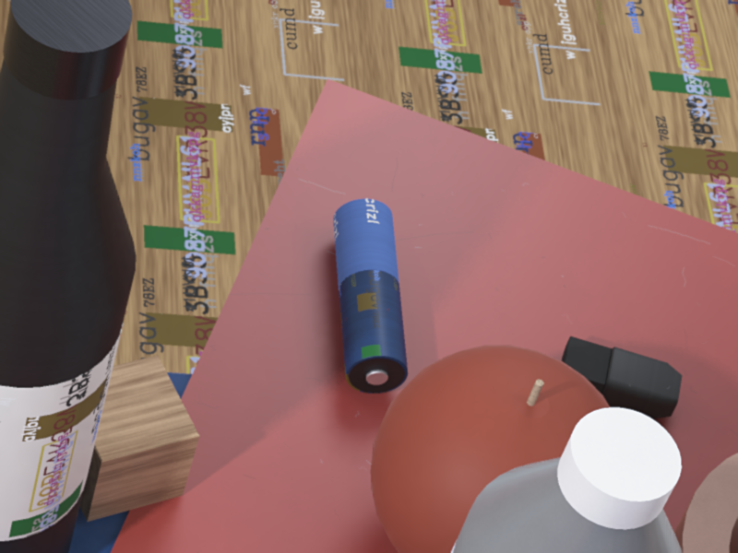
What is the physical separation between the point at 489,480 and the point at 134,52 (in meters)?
1.124

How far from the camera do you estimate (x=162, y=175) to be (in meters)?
1.798

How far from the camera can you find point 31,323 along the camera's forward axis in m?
0.691

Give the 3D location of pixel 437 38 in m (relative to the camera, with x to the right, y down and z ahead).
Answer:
(0.051, -0.178, 1.945)

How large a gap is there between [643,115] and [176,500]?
1.152 m

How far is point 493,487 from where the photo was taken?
0.722 meters

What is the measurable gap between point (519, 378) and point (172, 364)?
91.0cm

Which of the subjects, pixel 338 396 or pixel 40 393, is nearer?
pixel 40 393

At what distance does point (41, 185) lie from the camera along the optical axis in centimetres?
66.8

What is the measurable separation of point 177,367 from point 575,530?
1021 mm

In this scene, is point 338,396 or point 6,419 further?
point 338,396

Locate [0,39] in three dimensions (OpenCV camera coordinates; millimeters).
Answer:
(-261, -168, 1847)

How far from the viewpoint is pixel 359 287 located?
0.885 meters

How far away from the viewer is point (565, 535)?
2.264 ft

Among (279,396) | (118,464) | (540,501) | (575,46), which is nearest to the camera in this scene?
(540,501)

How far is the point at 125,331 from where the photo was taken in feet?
5.590

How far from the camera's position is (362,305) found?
2.887ft
